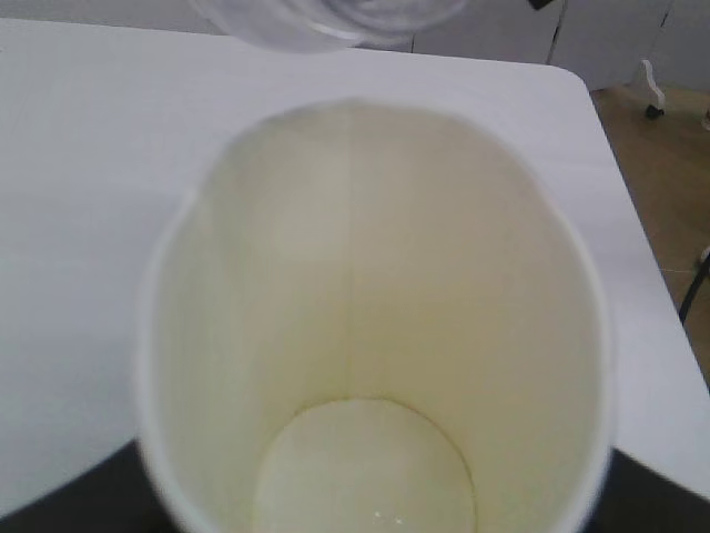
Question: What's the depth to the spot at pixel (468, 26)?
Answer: About 141.5 cm

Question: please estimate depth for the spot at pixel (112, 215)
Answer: About 29.8 cm

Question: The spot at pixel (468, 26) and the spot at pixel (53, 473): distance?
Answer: About 143.8 cm

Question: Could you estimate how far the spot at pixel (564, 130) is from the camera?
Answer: About 37.7 cm

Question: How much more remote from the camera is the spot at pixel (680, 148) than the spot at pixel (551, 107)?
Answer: About 107.8 cm

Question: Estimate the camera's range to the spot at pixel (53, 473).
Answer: About 19.8 cm

